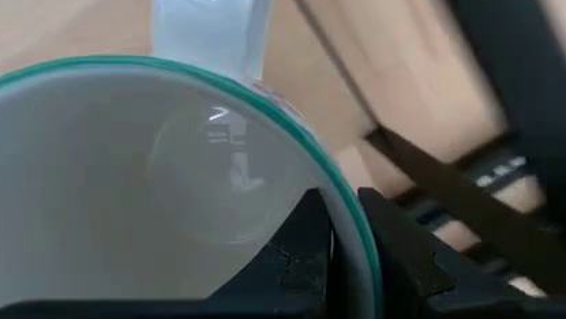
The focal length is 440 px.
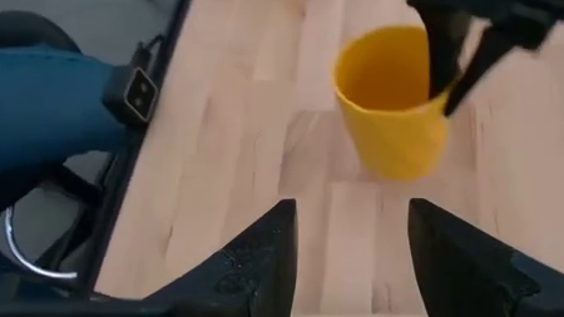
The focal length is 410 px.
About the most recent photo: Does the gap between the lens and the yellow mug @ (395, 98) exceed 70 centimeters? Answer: No
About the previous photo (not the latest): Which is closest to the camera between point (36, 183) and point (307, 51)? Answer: Point (36, 183), I think.
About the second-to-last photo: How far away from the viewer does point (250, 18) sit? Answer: The depth is 8.2 centimeters.
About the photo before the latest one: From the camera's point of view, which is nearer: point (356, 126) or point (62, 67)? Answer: Point (62, 67) is closer to the camera.
